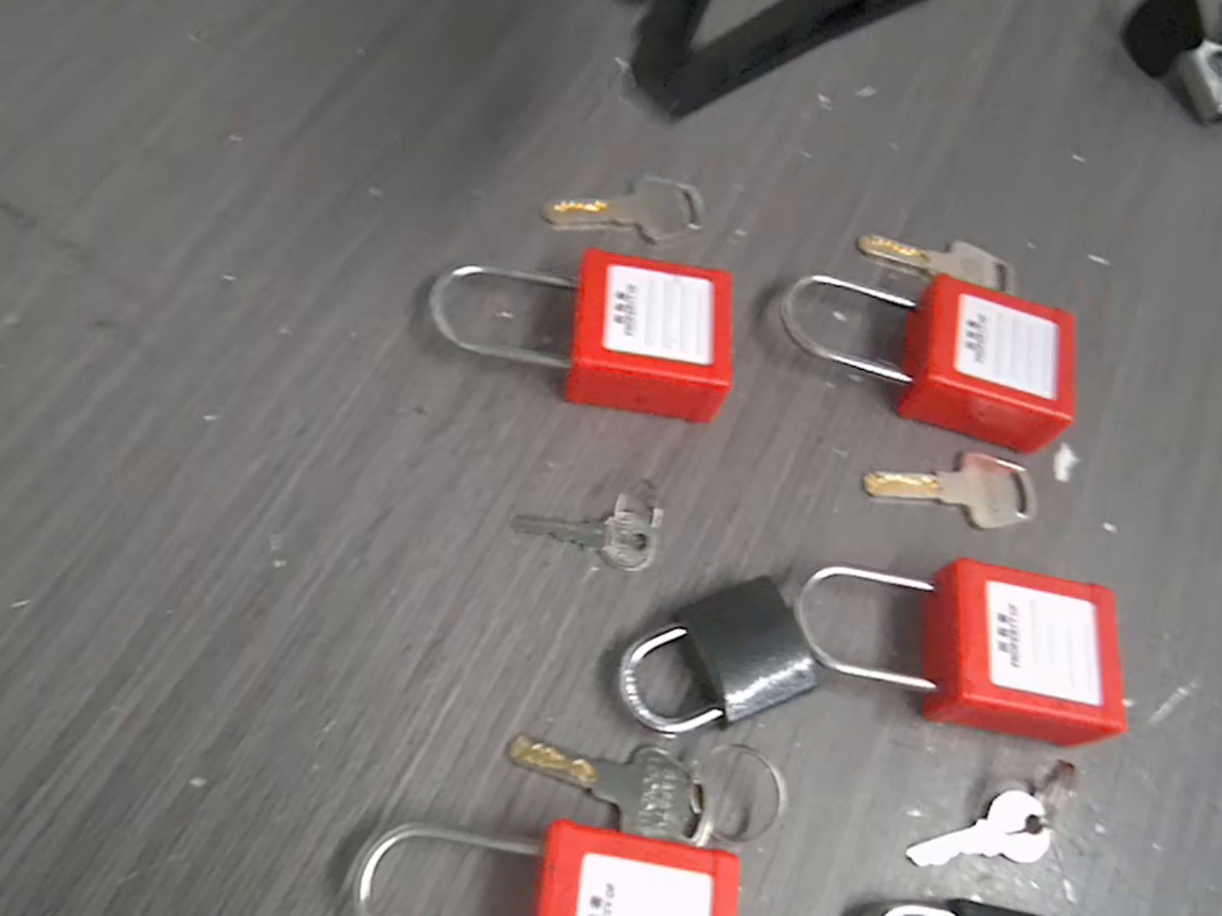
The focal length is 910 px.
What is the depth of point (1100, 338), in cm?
30.6
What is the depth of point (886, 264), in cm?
30.5
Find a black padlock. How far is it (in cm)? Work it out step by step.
Location: (738, 632)
Endpoints: (624, 702), (798, 625)
Span in pixels = √((798 − 624)² + (702 − 625)²) = 190 px
Actual span ≈ 5.0 cm
Depth = focal length × actual span ÷ span in pixels = 910 × 5.0 ÷ 190 = 23.9 cm
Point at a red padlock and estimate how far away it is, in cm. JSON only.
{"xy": [647, 360], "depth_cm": 25.6}
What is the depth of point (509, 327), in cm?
27.8
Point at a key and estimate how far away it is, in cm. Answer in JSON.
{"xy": [983, 485], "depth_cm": 27.8}
